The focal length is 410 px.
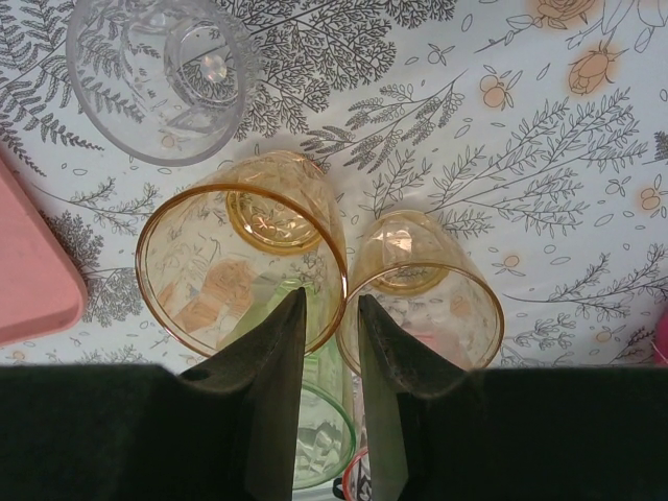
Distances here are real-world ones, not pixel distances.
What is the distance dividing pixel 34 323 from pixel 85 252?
77mm

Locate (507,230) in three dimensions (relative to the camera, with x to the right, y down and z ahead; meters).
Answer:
(0.100, -0.011, 0.238)

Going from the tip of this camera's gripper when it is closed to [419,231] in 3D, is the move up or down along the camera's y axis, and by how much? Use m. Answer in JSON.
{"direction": "up", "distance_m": 0.028}

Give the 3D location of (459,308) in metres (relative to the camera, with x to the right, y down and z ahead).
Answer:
(0.080, 0.039, 0.265)

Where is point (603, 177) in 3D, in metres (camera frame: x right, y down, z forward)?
(0.145, -0.038, 0.220)

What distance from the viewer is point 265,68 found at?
0.205 meters

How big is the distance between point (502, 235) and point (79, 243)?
0.262 meters

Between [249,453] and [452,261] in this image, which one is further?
[452,261]

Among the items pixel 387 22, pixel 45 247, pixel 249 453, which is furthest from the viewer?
pixel 45 247

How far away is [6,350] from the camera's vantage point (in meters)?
0.310

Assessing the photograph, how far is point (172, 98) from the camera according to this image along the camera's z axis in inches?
8.37

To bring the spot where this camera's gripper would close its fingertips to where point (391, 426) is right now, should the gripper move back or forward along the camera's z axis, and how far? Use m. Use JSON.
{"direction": "back", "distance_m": 0.087}

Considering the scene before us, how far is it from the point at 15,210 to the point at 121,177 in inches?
2.85

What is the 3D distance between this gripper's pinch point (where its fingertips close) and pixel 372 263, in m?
0.039

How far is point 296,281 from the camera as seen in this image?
263 millimetres

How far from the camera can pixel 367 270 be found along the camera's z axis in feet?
0.577

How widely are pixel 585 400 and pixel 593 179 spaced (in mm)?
228

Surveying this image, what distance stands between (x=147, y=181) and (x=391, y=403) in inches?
8.70

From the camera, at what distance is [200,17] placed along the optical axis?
0.642ft

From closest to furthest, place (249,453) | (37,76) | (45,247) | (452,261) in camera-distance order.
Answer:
1. (249,453)
2. (452,261)
3. (37,76)
4. (45,247)

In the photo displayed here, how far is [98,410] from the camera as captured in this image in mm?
32

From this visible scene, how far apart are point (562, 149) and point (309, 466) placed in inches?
8.41

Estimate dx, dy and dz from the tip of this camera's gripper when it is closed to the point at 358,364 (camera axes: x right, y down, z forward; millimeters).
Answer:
(12, 36, 45)

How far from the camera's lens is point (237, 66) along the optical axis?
0.669 feet

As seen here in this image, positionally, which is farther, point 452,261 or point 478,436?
point 452,261

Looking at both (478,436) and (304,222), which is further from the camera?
(304,222)

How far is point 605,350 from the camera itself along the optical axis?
10.79 inches
